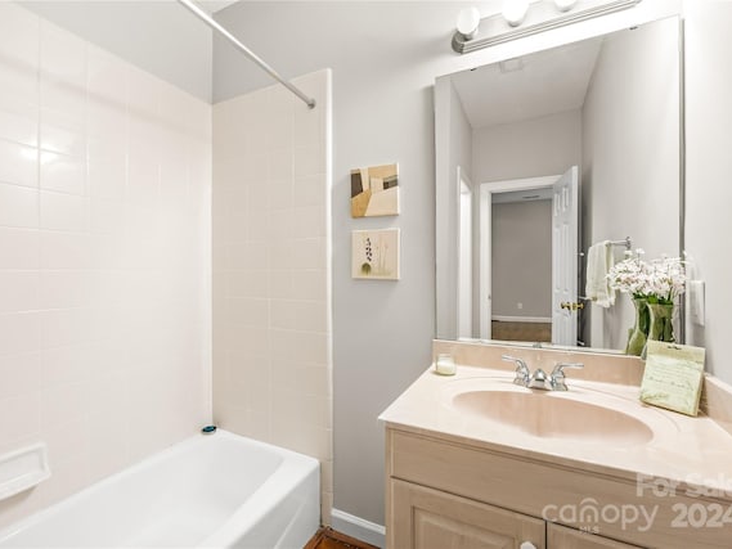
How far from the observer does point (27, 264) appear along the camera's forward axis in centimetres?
122

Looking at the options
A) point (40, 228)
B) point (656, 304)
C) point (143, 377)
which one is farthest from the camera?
point (143, 377)

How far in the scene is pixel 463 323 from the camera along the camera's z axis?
4.61ft

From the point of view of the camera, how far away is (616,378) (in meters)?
1.17

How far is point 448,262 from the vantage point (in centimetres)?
141

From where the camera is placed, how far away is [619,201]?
119 centimetres

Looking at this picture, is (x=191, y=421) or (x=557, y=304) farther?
(x=191, y=421)

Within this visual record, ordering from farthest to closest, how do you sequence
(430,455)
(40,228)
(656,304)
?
(40,228)
(656,304)
(430,455)

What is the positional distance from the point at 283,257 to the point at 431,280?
28.1 inches

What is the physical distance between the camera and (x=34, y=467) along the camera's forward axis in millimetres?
1232

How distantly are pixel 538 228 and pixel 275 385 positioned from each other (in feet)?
4.41

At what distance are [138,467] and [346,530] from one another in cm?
95

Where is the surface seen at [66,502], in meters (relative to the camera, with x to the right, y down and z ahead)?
(-1.10, 0.84, 1.31)

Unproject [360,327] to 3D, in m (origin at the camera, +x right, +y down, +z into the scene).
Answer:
(-0.02, 0.23, 1.59)

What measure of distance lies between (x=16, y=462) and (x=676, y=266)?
7.02ft

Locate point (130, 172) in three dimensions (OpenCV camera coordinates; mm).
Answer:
(-1020, -440, 1548)

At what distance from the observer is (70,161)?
52.7 inches

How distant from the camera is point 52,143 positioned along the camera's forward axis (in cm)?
128

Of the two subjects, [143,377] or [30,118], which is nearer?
[30,118]

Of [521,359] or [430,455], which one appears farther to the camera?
[521,359]

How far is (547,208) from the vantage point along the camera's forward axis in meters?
1.28

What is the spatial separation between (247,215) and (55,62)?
2.90 ft

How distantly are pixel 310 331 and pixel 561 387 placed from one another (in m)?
1.02
